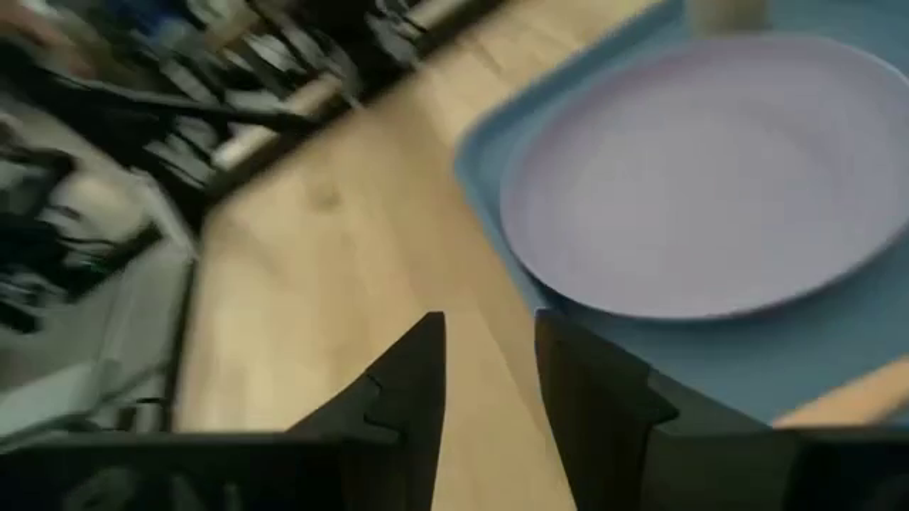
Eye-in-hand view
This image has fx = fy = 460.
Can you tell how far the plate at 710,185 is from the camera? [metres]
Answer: 0.332 m.
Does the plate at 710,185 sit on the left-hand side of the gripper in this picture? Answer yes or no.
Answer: no
